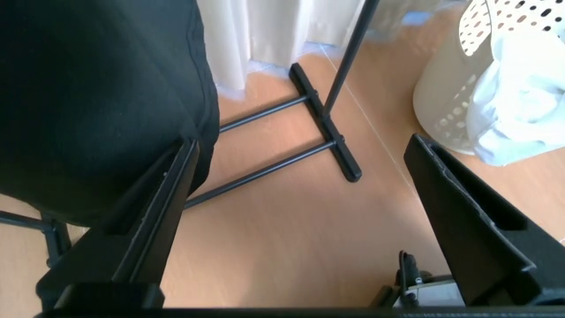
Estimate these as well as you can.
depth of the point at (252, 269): 27.5 inches
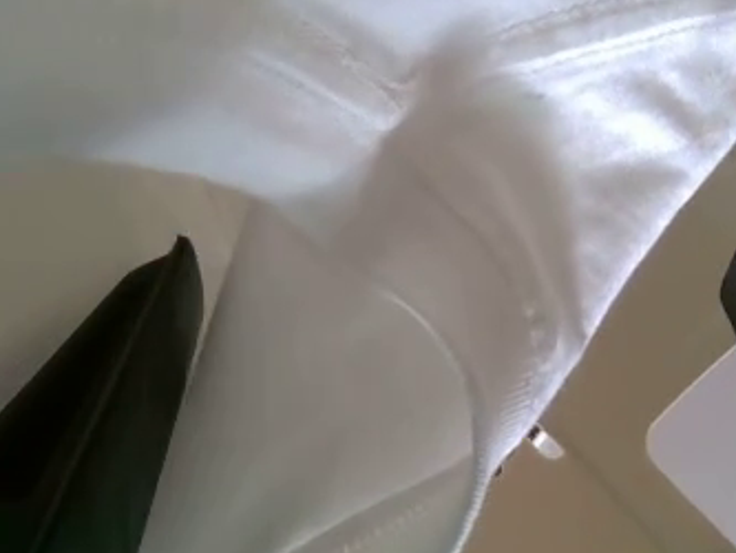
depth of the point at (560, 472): 11.5 inches
